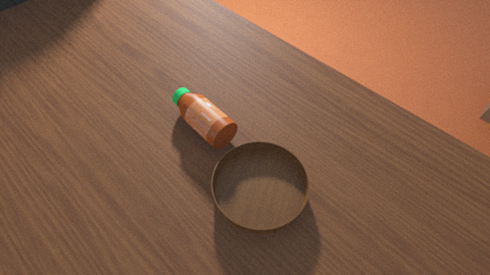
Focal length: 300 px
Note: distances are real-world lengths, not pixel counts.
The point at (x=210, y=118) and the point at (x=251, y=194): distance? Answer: 120 mm.
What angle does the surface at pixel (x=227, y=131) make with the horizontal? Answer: 90 deg.
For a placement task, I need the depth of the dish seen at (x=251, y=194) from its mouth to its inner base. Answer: 20 mm.
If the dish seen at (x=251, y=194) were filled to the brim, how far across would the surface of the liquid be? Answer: 123 mm.
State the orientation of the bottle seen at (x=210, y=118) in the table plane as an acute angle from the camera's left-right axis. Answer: 46 deg.
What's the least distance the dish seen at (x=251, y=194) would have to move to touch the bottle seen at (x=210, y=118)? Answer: 23 mm.
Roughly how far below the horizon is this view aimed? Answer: 55 deg.
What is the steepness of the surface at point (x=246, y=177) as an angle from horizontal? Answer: 0 deg.
